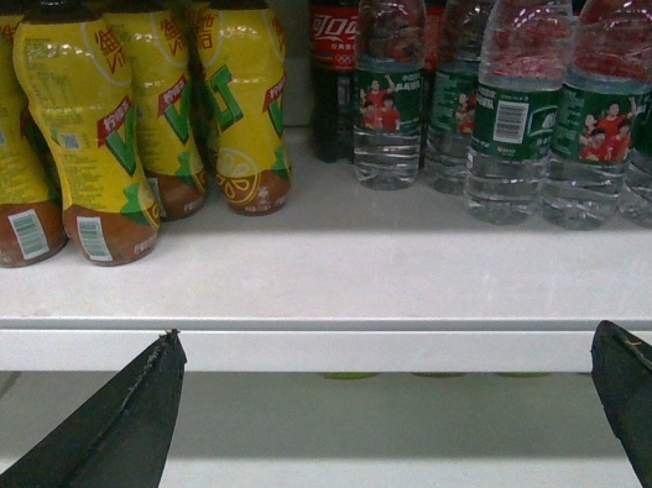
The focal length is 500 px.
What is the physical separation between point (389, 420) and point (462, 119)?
33.5 centimetres

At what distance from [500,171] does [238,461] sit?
1.268 feet

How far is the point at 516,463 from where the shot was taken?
50.4 centimetres

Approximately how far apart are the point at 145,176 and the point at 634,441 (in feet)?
1.27

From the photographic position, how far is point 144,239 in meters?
0.37

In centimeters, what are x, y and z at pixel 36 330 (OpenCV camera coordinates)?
(-18.6, 5.6, 32.3)

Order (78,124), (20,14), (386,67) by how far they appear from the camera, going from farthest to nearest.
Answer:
(386,67) → (20,14) → (78,124)

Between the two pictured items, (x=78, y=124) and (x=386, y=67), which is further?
(x=386, y=67)

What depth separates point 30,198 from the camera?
1.176ft

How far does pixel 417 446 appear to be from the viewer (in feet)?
1.72

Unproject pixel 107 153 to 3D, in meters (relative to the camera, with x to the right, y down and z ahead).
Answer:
(-0.145, -0.060, 0.332)

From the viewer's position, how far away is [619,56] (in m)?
0.34

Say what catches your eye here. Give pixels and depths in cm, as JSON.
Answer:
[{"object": "white shelf", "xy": [329, 293], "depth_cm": 34.6}]

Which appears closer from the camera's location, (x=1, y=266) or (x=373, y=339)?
(x=373, y=339)

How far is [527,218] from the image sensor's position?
423 millimetres

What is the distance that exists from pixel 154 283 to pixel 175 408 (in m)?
0.28

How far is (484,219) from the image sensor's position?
42.6 centimetres

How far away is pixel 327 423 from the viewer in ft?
1.82
